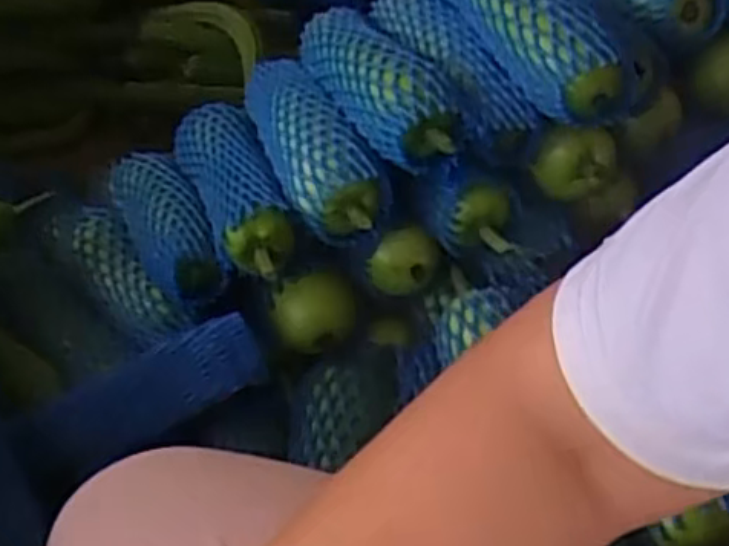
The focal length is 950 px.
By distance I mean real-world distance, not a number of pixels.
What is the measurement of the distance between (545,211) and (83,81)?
0.757m

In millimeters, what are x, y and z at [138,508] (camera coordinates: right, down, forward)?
(-117, 122, 486)

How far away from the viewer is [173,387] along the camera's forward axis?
0.671m

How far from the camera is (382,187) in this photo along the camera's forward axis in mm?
663

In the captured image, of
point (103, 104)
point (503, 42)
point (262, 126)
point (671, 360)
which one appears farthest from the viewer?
point (103, 104)

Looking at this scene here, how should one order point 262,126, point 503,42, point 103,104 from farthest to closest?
point 103,104 → point 262,126 → point 503,42

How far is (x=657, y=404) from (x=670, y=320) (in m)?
0.026

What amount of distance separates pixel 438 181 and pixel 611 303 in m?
0.375

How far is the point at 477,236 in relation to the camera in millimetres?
691

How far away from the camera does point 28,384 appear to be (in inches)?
26.60

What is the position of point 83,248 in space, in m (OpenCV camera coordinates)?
(-0.234, -0.020, 0.781)

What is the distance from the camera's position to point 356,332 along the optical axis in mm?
724

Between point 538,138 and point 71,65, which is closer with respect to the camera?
point 538,138

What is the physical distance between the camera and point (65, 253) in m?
0.789

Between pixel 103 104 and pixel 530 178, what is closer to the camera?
pixel 530 178

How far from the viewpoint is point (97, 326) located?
2.397 ft

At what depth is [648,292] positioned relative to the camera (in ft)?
0.937

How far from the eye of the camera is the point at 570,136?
68.1cm

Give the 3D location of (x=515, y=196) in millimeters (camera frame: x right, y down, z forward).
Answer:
(108, -55, 691)

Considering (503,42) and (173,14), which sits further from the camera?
(173,14)

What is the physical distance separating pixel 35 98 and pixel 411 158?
70.2cm

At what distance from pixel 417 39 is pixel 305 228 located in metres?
0.182

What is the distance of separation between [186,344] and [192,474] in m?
0.184
